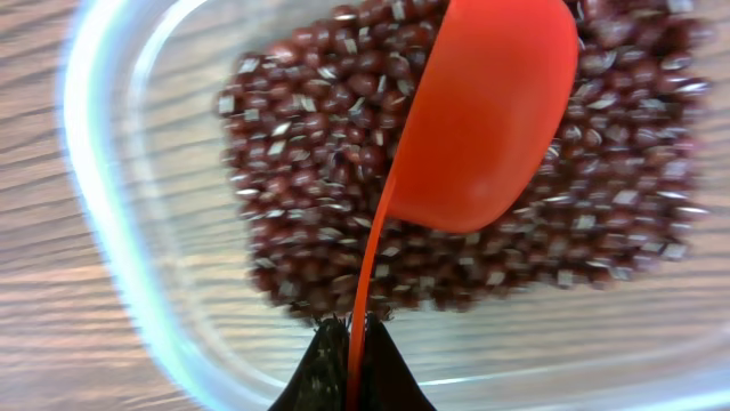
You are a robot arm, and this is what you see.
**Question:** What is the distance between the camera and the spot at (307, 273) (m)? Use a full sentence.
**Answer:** The spot at (307, 273) is at a depth of 0.115 metres.

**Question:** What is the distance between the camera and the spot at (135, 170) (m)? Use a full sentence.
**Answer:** The spot at (135, 170) is at a depth of 0.150 metres.

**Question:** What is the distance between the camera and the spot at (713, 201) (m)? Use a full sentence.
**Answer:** The spot at (713, 201) is at a depth of 0.141 metres.

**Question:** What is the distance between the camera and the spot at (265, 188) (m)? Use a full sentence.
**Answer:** The spot at (265, 188) is at a depth of 0.112 metres.

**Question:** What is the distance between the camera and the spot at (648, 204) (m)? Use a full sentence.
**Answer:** The spot at (648, 204) is at a depth of 0.106 metres.

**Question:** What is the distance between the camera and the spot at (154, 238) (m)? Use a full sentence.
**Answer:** The spot at (154, 238) is at a depth of 0.159 metres.

